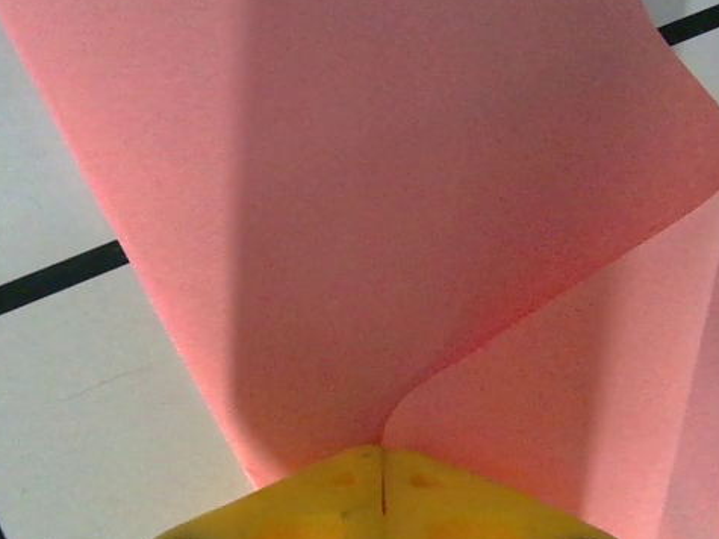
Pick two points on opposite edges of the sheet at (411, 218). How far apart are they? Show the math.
True size: about 10.0 cm
Opposite edges: (177, 344), (688, 70)
Apparent size = sqrt((688 - 177)^2 + (344 - 70)^2) = 580 px
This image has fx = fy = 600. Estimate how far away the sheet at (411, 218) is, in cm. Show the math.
Depth = focal length * true size / apparent size = 600 * 10.0 / 580 = 10.3 cm
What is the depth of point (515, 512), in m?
0.071
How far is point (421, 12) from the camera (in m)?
0.098
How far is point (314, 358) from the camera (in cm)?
9.4
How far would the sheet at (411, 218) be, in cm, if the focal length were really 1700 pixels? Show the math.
Depth = focal length * true size / apparent size = 1700 * 10.0 / 580 = 29.3 cm
